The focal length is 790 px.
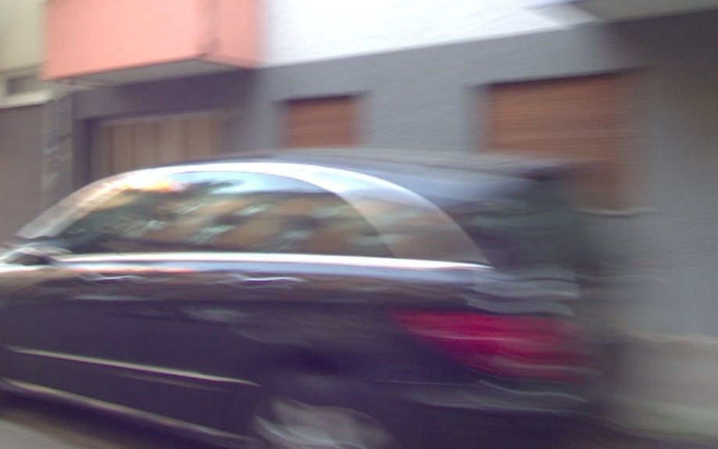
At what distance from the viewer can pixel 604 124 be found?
782cm

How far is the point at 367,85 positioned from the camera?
29.5ft

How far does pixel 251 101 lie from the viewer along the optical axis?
32.6ft

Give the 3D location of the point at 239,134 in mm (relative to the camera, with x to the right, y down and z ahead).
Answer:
(-1551, -1139, 10039)

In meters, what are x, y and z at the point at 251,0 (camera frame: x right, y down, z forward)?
(-1.32, -2.70, 9.50)

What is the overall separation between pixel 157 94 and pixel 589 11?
19.9ft

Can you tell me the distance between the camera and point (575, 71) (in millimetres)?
7857

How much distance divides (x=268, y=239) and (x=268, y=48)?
252 inches

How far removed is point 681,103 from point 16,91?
10.4 metres

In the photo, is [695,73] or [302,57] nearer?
[695,73]

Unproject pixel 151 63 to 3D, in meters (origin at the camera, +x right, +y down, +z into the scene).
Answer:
(-2.51, -1.89, 9.16)

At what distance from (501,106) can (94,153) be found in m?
6.75

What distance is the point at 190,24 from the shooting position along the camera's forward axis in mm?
8771

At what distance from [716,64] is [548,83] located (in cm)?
143

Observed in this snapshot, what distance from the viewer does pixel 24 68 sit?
1248 centimetres

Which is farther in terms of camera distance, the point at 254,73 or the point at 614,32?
the point at 254,73

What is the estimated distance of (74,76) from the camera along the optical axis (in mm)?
9923

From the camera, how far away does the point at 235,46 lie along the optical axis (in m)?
9.27

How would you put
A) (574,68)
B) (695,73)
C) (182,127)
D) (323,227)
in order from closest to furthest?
(323,227)
(695,73)
(574,68)
(182,127)

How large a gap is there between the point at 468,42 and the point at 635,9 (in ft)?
5.65

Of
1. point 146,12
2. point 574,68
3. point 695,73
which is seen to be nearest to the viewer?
point 695,73

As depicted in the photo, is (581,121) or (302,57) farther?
(302,57)

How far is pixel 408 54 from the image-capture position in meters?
8.70
